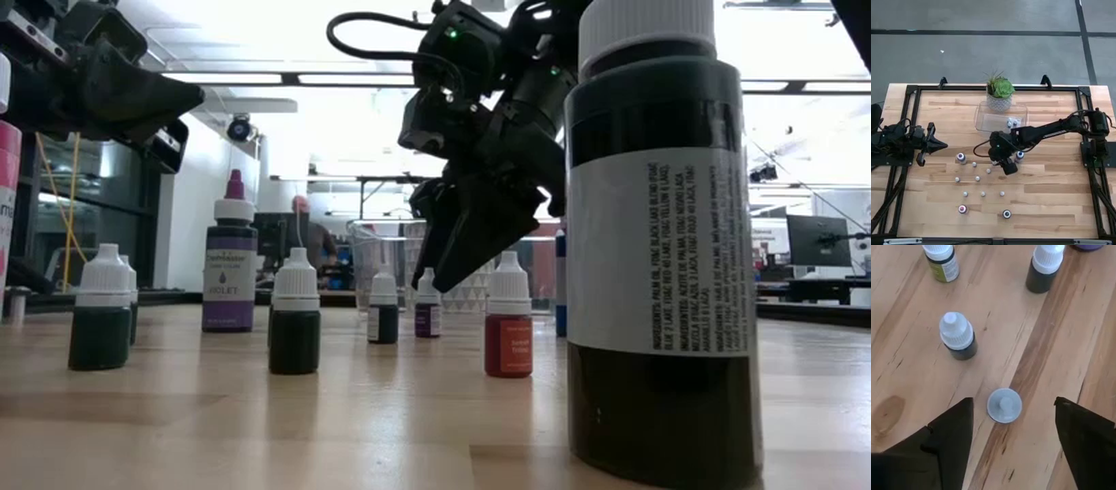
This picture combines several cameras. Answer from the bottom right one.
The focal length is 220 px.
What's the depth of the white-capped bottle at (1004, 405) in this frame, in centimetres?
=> ~9.9 cm
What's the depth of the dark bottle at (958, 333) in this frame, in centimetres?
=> ~11.0 cm
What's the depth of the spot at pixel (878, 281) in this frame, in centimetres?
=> ~16.0 cm
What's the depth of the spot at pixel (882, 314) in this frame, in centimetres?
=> ~15.4 cm
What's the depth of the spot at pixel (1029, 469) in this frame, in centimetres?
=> ~13.5 cm
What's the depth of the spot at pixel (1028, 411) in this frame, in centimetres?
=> ~14.2 cm
